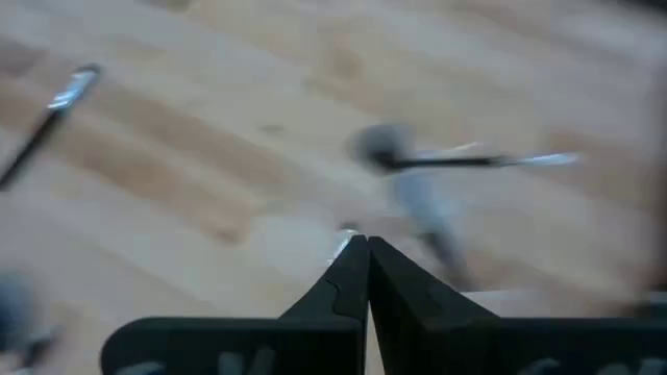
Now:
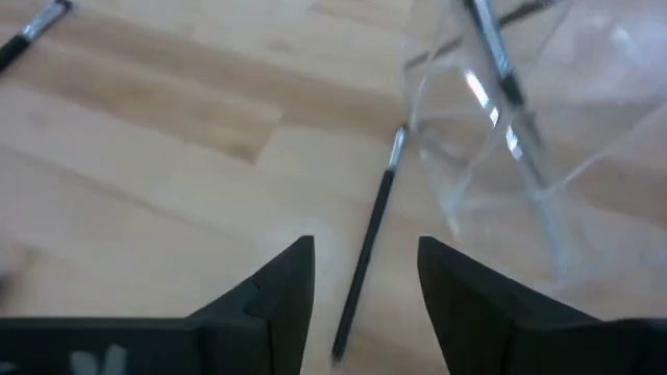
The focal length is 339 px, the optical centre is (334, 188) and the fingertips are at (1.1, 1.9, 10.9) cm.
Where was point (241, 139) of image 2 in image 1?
[226, 223]
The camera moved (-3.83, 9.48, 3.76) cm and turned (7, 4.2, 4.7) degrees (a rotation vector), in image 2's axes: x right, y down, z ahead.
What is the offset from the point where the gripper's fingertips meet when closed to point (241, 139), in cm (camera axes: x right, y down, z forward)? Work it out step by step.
In image 1: (226, 223)
Lens distortion: small
With the camera's turn undone = (226, 223) rotated by (-7, -4.2, -4.7) degrees = (200, 277)
Disparity in y = 277 − 139 = 138 px
Pixels from centre = 277 − 188 = 89 px
Depth = (focal length × move down − pixels from centre × move ahead) ÷ disparity = (339 × 9.48 − 89 × 3.76) ÷ 138 = (3213.72 − 334.64) ÷ 138 = 2879.08 ÷ 138 = 20.9 cm
Right of the camera = (x − centre x) × depth ÷ focal length = (241 − 334) × 20.9 ÷ 339 = -5.7 cm
Down from the camera = (y − centre y) × depth ÷ focal length = (139 − 188) × 20.9 ÷ 339 = -3.0 cm
Offset = (right, down, depth) − fingertips = (-5.7, -3.0, 20.9) − (1.1, 1.9, 10.9) = (-6.8, -4.9, 10.0) cm
Between the fingers? no
